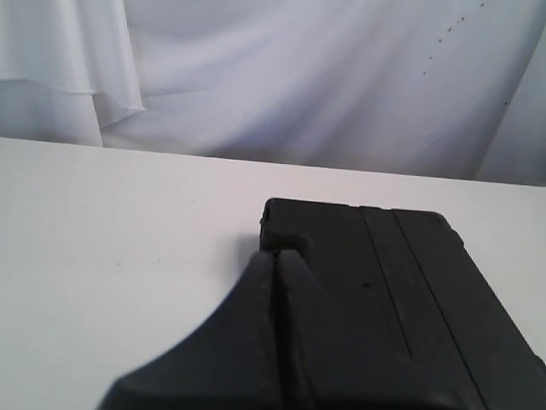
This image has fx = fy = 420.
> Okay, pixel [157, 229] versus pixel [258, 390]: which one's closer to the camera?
pixel [258, 390]
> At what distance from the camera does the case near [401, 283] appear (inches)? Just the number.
15.0
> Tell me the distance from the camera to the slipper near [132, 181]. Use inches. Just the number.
No slipper in this image.
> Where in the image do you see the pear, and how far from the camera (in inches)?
Not in the image.
